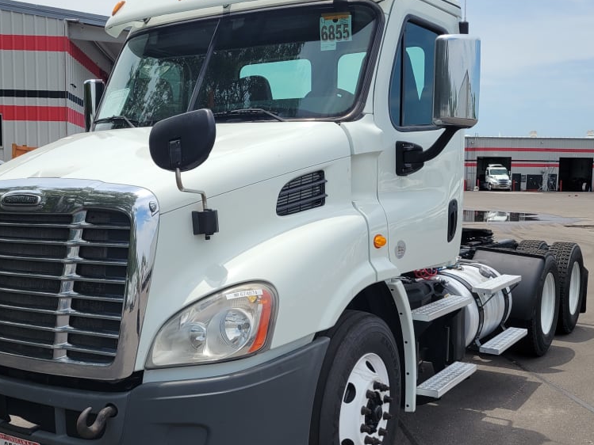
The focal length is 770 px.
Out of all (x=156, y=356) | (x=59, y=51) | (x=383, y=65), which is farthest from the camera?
(x=59, y=51)

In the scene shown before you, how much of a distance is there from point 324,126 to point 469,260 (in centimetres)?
386

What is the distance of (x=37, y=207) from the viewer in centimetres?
338

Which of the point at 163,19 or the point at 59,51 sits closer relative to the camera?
the point at 163,19

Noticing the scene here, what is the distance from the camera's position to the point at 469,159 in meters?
64.6

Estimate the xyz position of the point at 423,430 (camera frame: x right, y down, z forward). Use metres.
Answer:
(0.87, 1.42, 5.21)

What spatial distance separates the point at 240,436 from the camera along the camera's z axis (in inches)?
126

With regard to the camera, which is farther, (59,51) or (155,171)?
(59,51)

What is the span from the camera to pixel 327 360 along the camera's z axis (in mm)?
3638

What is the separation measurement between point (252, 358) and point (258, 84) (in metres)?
1.80

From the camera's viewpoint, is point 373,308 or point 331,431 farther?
point 373,308

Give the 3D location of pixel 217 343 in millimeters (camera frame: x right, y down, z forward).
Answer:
(-331, 505, 3194)

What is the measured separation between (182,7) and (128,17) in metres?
0.55

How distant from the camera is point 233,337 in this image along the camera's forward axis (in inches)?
126

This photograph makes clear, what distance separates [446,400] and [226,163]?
128 inches

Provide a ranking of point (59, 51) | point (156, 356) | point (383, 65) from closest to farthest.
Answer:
point (156, 356) → point (383, 65) → point (59, 51)

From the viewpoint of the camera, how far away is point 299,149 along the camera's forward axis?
3847 millimetres

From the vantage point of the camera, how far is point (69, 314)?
3.31 meters

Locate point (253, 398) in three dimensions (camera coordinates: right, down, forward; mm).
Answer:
(-183, 740, 3197)

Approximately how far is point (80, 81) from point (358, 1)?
18.6 meters

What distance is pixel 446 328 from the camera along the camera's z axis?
5.25m

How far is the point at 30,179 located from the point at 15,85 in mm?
18070

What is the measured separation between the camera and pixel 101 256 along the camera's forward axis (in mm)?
3258
